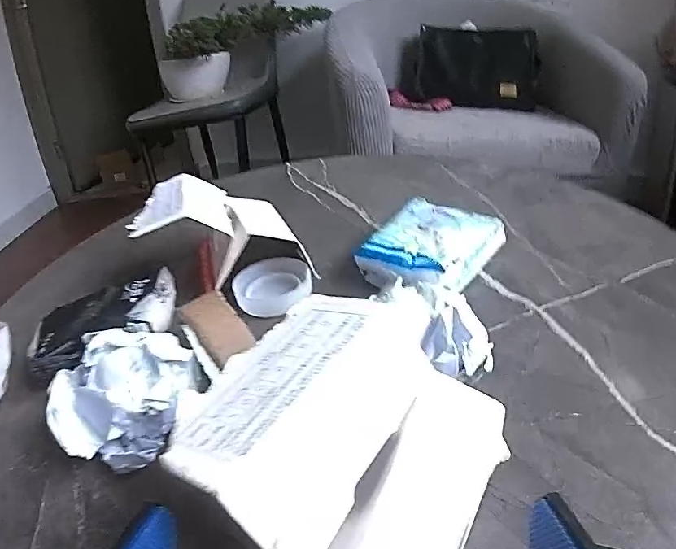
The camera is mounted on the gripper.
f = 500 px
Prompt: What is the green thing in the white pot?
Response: It is a leafy potted plant.

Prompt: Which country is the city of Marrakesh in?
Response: Marrakesh is in Morocco.

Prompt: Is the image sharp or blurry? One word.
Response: Blurry

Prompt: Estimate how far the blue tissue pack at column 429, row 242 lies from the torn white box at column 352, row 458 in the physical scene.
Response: 0.158 m

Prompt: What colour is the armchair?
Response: The armchair is grey.

